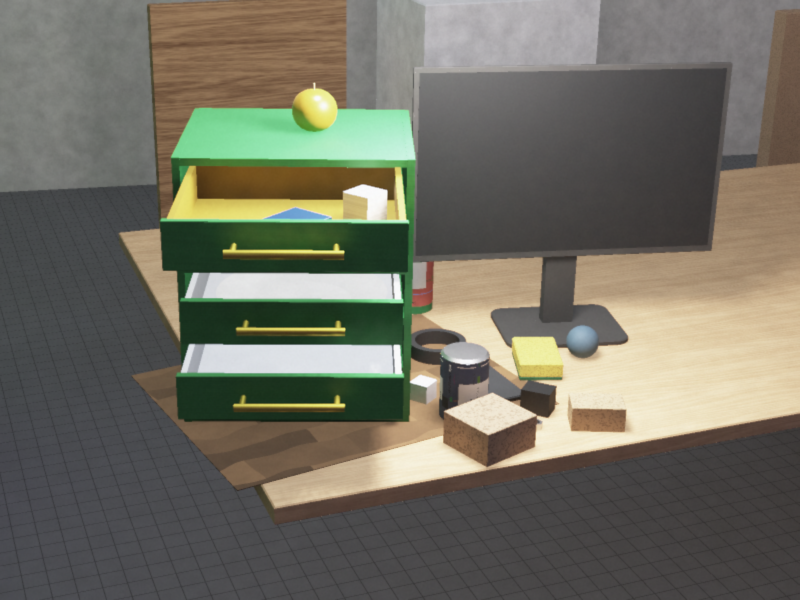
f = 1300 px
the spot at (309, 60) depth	13 feet.
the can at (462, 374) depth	6 feet.
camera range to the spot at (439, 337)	7 feet.
